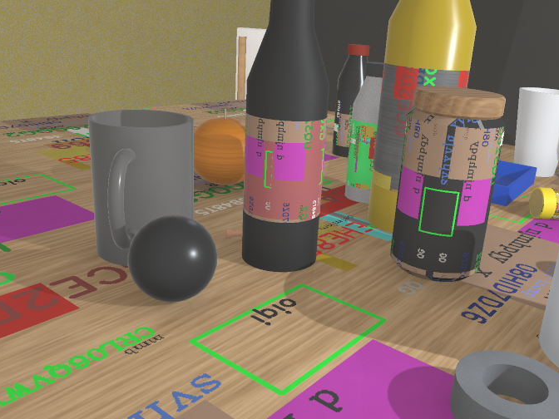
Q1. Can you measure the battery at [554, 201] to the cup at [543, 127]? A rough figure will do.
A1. 8 inches

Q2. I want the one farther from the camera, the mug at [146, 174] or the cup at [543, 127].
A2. The cup

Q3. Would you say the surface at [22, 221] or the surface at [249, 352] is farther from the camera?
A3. The surface at [22, 221]

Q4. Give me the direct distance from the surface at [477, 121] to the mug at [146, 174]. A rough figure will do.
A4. 9 inches

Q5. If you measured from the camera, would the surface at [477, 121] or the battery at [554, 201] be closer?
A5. The surface at [477, 121]

